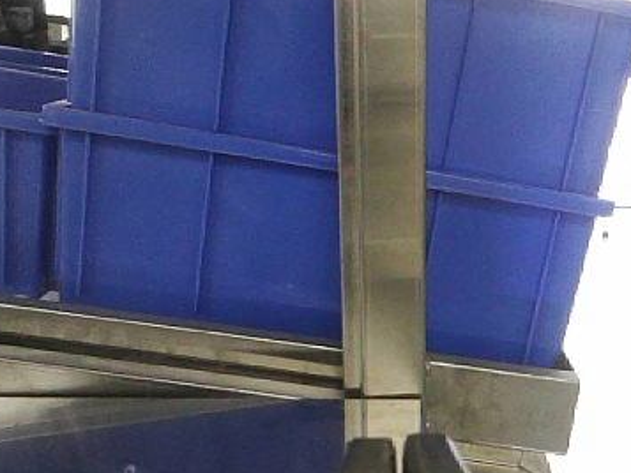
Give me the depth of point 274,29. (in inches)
approx. 27.5 in
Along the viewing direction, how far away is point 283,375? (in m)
approx. 0.713 m
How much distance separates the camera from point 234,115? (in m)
approx. 0.718 m
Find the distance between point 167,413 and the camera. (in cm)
approx. 63.7 cm
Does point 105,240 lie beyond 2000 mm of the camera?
no
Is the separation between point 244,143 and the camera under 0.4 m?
no
